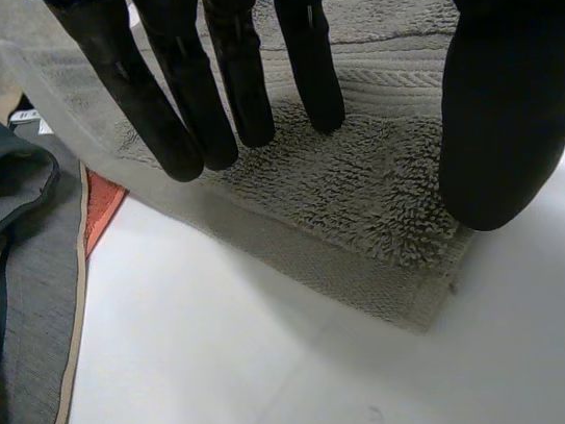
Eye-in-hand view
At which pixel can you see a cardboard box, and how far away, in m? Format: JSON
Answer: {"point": null, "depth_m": null}
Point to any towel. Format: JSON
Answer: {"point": [371, 182]}
